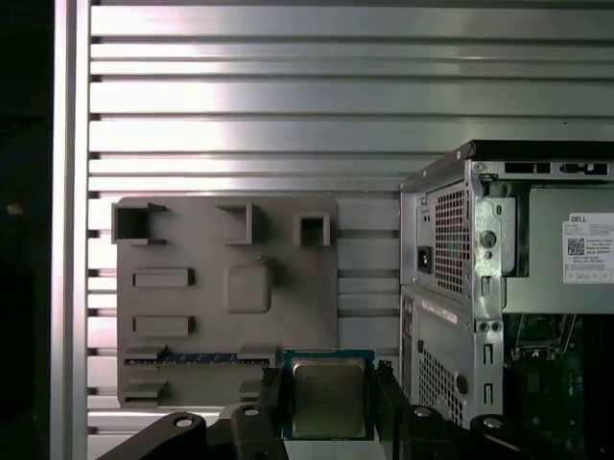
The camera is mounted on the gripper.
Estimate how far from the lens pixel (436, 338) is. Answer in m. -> It's about 0.271 metres away.
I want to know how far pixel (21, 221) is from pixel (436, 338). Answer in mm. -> Looks like 1404 millimetres.
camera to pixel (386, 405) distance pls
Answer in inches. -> Pixel (386, 405) sits about 4.9 inches away.
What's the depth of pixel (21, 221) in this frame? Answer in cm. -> Its depth is about 122.3 centimetres.
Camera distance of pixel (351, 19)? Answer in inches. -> It's 15.2 inches away.
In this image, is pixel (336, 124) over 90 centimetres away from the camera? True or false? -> False
